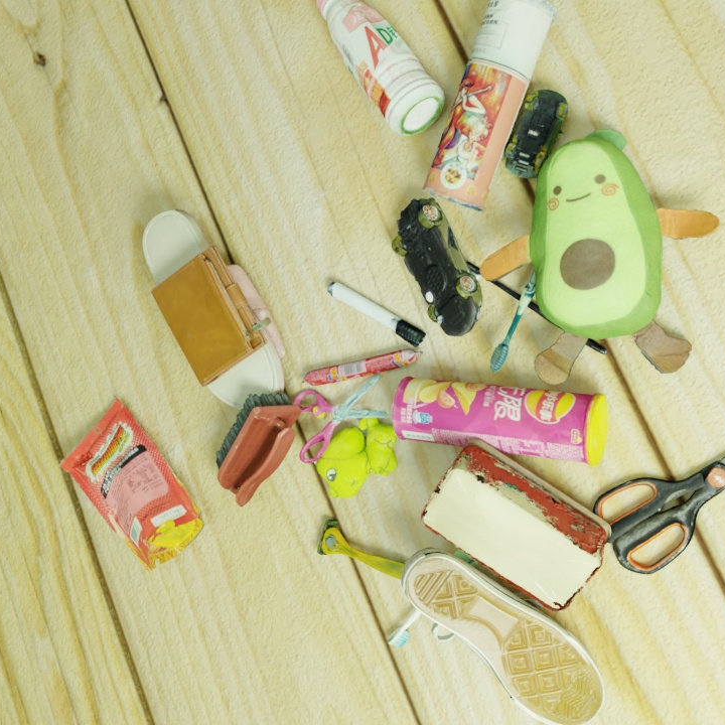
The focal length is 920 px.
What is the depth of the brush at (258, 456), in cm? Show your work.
Opposite edges: (284, 393), (230, 491)
True span parallel to the image plane ≈ 12.9 cm
Span in pixels = sqrt((284 - 230)^2 + (491 - 393)^2) = 112 px
Depth = focal length * true span / span in pixels = 920 * 12.9 / 112 = 106.0 cm
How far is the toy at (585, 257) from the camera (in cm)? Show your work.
Opposite edges: (564, 142), (563, 382)
True span parallel to the image plane ≈ 23.1 cm
Span in pixels = sqrt((564 - 563)^2 + (382 - 142)^2) = 240 px
Depth = focal length * true span / span in pixels = 920 * 23.1 / 240 = 88.5 cm
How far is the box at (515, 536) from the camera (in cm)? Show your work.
Opposite edges: (442, 477), (592, 575)
True span parallel to the image plane ≈ 17.4 cm
Span in pixels = sqrt((592 - 442)^2 + (575 - 477)^2) = 179 px
Depth = focal length * true span / span in pixels = 920 * 17.4 / 179 = 89.4 cm
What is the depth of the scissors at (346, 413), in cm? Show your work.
Opposite edges: (294, 398), (378, 381)
True span parallel to the image plane ≈ 9.6 cm
Span in pixels = sqrt((378 - 294)^2 + (398 - 381)^2) = 86 px
Depth = focal length * true span / span in pixels = 920 * 9.6 / 86 = 102.7 cm
